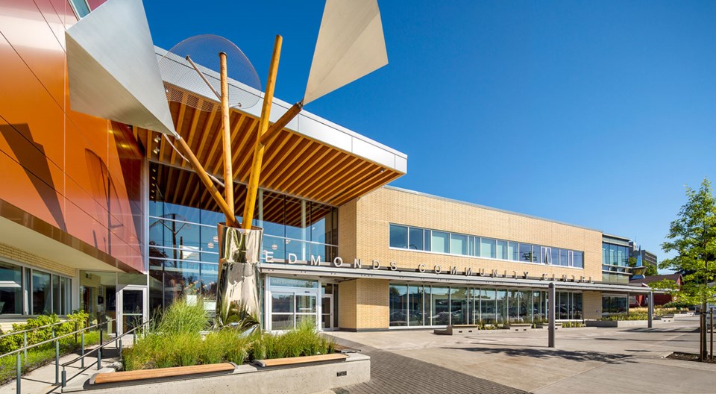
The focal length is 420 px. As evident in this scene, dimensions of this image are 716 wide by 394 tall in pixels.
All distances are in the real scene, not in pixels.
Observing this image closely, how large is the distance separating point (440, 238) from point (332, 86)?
18758 mm

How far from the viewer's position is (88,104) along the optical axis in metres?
6.96

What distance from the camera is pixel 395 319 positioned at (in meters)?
24.7

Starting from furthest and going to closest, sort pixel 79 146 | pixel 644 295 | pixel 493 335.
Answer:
pixel 644 295 > pixel 493 335 > pixel 79 146

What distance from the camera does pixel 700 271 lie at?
46.6 feet

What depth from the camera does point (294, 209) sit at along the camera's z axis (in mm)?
22188

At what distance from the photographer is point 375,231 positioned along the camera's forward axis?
77.7 feet

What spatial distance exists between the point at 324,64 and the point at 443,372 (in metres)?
8.22

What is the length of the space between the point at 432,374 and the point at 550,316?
339 inches

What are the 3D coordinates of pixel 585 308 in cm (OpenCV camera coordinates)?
(2019, 991, 3728)

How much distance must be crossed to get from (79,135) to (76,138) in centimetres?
25

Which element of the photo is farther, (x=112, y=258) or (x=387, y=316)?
(x=387, y=316)

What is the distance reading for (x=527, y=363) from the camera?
12266mm

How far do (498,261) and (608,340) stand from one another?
10.3m

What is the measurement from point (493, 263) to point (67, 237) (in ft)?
87.3

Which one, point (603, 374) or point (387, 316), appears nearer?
point (603, 374)

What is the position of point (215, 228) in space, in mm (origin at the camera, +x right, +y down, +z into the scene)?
(-6458, 1441, 19062)

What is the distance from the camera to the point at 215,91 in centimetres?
1253

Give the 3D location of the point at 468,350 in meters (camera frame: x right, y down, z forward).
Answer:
(4.09, 5.65, 15.47)

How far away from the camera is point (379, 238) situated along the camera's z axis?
2383 centimetres

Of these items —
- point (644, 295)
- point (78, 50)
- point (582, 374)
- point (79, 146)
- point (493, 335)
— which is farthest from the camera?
point (644, 295)

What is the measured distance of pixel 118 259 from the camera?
12211mm

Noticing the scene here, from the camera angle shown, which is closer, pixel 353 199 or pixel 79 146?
pixel 79 146
